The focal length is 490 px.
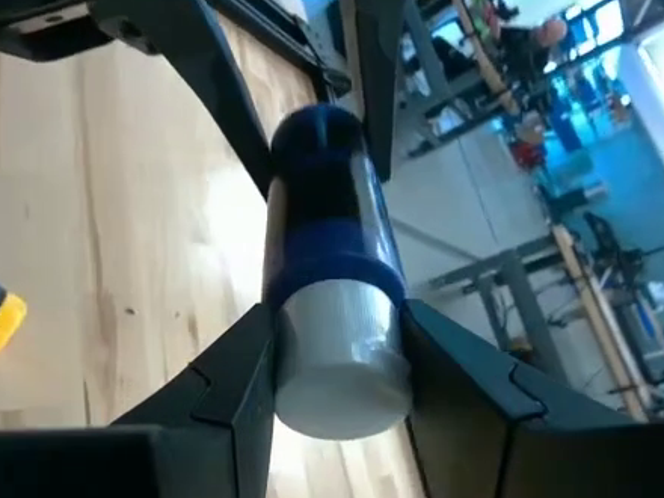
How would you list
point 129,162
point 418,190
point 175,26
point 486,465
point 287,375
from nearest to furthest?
1. point 486,465
2. point 287,375
3. point 175,26
4. point 129,162
5. point 418,190

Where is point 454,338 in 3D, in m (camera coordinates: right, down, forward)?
(0.022, 0.016, 0.090)

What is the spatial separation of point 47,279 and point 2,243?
2.9 centimetres

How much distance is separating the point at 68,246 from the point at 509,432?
0.275 metres

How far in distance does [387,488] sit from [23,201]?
1.216 ft

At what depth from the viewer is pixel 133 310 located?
0.298m

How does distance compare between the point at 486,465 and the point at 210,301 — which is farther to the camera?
the point at 210,301

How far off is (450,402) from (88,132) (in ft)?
1.022

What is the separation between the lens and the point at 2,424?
0.218 meters

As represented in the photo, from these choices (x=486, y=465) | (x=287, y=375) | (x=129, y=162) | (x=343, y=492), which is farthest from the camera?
(x=343, y=492)

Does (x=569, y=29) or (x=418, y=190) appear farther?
(x=569, y=29)

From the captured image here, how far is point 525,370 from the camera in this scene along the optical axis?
0.078 metres

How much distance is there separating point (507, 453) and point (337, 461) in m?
0.363

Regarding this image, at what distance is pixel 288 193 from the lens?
0.136 metres

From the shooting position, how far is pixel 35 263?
25.7 cm

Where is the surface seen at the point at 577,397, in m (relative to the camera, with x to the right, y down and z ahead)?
(0.033, 0.020, 0.070)

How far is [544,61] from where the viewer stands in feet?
11.594

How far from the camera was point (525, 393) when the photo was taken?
7.0 centimetres

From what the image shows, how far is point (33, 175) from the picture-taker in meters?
0.274

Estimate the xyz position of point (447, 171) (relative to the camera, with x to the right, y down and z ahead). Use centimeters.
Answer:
(85.7, -58.3, 375.6)

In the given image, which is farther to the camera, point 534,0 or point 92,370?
point 534,0

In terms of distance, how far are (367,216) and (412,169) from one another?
3.315m

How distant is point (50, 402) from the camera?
0.783 feet
